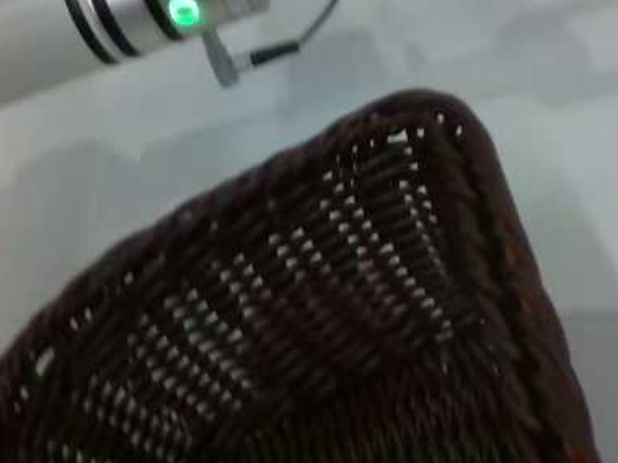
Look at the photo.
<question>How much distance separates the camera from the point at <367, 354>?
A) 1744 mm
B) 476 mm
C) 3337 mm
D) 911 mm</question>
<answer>B</answer>
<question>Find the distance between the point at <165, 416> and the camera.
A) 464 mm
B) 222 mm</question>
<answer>A</answer>
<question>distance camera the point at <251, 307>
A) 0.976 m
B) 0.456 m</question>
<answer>B</answer>
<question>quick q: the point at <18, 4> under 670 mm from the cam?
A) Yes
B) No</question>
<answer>A</answer>
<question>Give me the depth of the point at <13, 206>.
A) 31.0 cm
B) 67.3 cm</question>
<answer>B</answer>
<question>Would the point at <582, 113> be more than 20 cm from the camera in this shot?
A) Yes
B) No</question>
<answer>A</answer>
